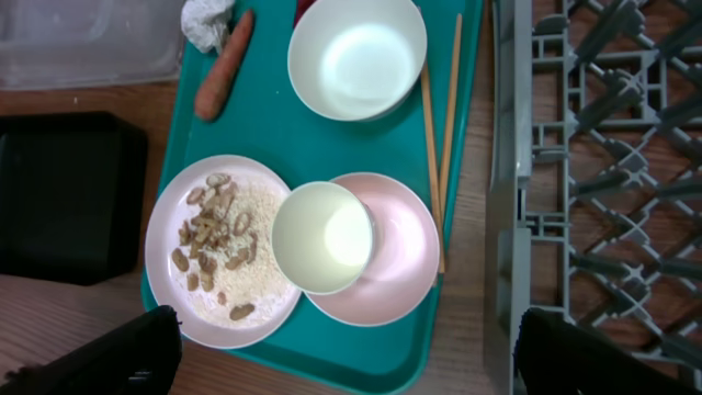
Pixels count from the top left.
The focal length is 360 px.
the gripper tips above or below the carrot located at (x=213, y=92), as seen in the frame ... below
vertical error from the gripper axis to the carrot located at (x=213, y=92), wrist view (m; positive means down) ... -0.017
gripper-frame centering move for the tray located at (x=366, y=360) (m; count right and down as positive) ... (+0.016, +0.194)
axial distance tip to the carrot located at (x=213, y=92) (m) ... 0.299
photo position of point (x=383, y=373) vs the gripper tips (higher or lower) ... lower
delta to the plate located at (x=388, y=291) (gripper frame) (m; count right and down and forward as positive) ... (+0.033, +0.126, +0.167)
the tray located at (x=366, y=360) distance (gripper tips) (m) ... 0.249
